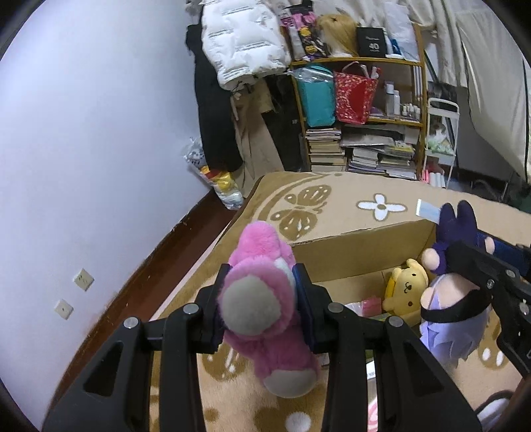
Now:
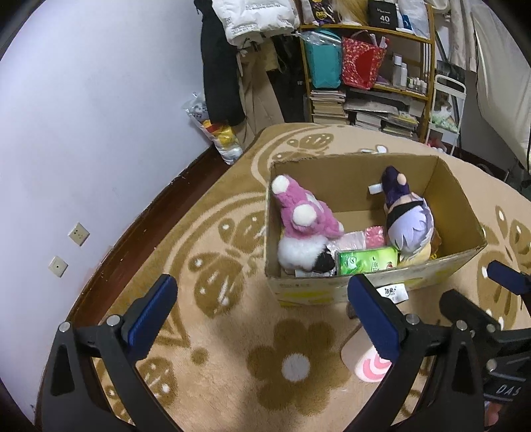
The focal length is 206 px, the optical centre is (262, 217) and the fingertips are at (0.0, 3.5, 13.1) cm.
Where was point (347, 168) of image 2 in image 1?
[343, 247]
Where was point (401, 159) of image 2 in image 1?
[399, 228]
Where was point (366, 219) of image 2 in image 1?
[364, 285]
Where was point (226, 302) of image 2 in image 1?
[232, 369]
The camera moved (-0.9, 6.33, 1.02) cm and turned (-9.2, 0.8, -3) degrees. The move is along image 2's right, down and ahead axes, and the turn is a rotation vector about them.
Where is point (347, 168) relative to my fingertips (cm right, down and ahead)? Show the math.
Match in image 1: (343, 247)
Lens distortion: too large to triangulate
Estimated depth ≈ 23.6 cm
Right of the camera ≈ 10.6 cm
Down from the camera ≈ -6.0 cm
From the fingertips = (right, down, depth) − fingertips = (10.6, -6.0, 23.6) − (0.0, 3.5, 13.1) = (10.6, -9.5, 10.5) cm
If I closed now, would that point be between the fingertips? no
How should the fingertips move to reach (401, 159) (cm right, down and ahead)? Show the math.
Match in image 1: (399, 228)
Lens distortion: too large to triangulate
Estimated depth ≈ 21.2 cm
Right of the camera ≈ 17.8 cm
Down from the camera ≈ -7.5 cm
From the fingertips = (right, down, depth) − fingertips = (17.8, -7.5, 21.2) − (0.0, 3.5, 13.1) = (17.8, -11.0, 8.1) cm
If I closed now, would that point be between the fingertips? no
